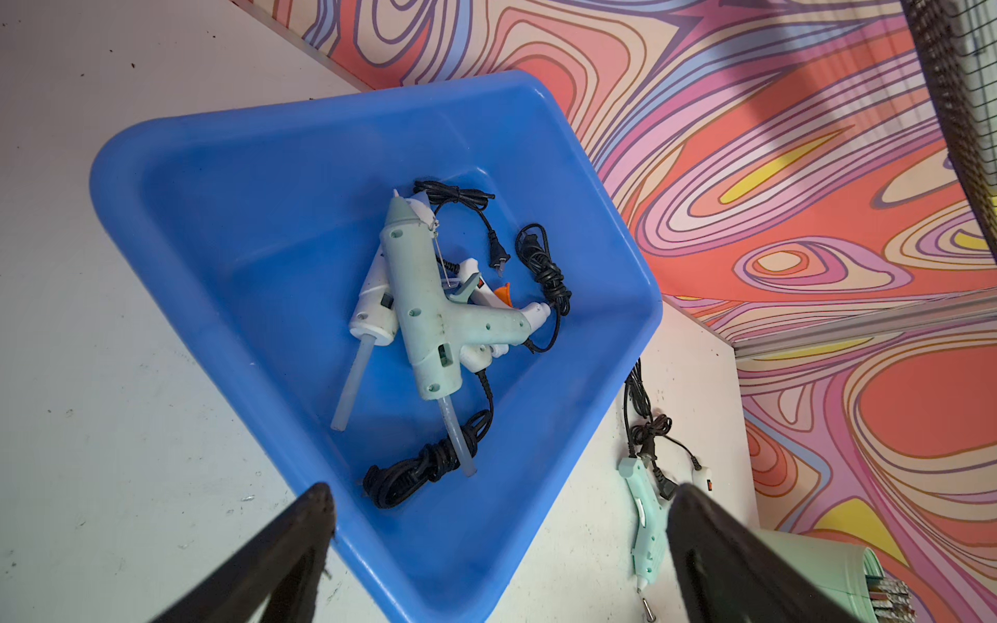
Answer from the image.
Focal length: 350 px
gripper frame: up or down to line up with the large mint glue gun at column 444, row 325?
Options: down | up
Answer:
down
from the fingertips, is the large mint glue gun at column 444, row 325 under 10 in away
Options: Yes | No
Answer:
Yes
